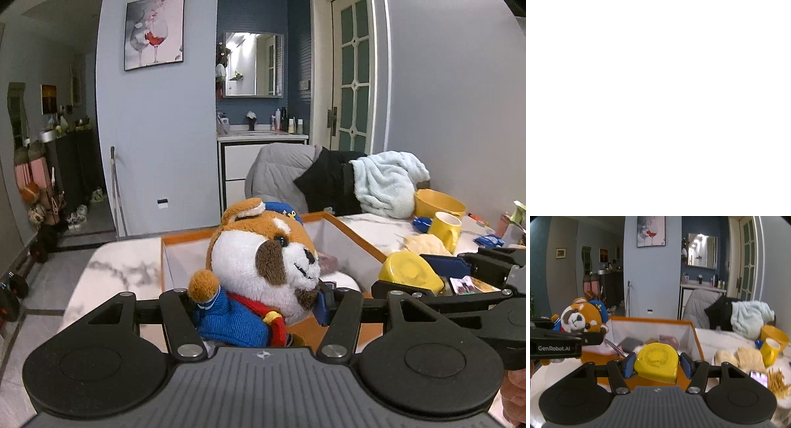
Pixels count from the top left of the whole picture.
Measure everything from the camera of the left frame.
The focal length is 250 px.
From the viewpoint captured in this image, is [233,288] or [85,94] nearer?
[233,288]

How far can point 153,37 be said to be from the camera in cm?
124.5

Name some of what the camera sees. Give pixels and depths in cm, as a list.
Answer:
- plush red panda (263, 263): 10.7 cm
- orange box (348, 231): 39.1 cm
- marble table (114, 267): 45.9 cm

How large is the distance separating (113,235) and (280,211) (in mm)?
2336

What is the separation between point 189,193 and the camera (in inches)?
74.19

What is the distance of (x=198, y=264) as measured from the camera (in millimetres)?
394

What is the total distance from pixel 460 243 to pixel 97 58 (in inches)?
90.11

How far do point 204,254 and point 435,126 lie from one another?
1.091m

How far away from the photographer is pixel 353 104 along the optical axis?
1575mm

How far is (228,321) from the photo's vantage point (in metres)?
0.095

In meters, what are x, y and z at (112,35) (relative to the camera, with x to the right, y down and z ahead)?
(-1.103, -1.352, 1.139)

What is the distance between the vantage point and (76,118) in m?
2.554

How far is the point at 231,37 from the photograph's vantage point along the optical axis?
186.2cm

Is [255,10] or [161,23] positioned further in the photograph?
[255,10]

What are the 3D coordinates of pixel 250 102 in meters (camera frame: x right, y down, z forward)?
(-0.133, -1.158, 2.207)

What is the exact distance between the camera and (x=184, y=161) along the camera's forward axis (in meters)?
1.757

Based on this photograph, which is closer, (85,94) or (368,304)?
(368,304)

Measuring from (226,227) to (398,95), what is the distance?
4.302 feet
